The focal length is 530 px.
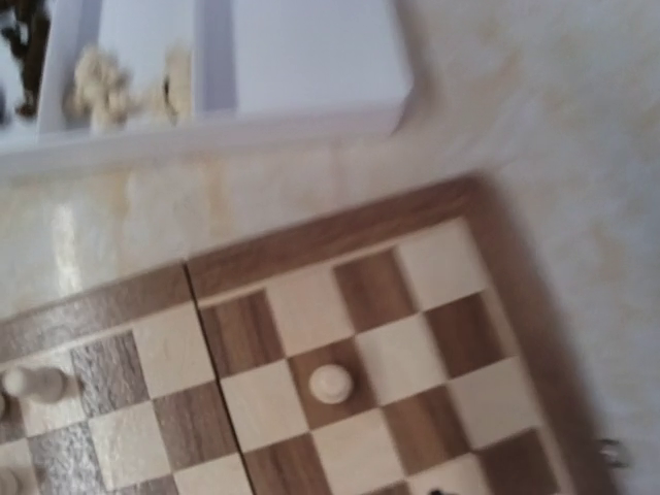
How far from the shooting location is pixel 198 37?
287 millimetres

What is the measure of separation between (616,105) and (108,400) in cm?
31.1

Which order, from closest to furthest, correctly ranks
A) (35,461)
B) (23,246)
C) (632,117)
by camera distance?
1. (35,461)
2. (23,246)
3. (632,117)

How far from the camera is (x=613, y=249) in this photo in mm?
254

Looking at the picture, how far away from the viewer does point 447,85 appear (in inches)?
11.18

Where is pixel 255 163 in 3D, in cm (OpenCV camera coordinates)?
(-3.6, -4.3, 26.7)

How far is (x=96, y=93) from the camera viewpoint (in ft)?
0.88

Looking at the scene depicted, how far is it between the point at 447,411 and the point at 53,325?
0.17 m

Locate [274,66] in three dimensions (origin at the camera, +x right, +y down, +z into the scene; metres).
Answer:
(-0.028, -0.101, 0.283)

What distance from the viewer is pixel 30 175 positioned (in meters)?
0.26

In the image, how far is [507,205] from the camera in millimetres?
261

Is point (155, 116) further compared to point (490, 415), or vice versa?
point (155, 116)

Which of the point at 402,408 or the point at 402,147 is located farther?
the point at 402,147

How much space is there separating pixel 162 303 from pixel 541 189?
7.74 inches

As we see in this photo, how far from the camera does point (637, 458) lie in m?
0.22

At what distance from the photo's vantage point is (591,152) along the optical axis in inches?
10.71

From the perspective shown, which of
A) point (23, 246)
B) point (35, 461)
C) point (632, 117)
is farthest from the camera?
point (632, 117)

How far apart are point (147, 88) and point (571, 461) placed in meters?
0.28

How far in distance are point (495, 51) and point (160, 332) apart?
24.1 centimetres

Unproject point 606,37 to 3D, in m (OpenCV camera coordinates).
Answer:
(0.180, -0.134, 0.299)

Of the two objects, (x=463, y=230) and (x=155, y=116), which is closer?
(x=463, y=230)

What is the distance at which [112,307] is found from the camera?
216mm

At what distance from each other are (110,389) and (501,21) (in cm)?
29.6
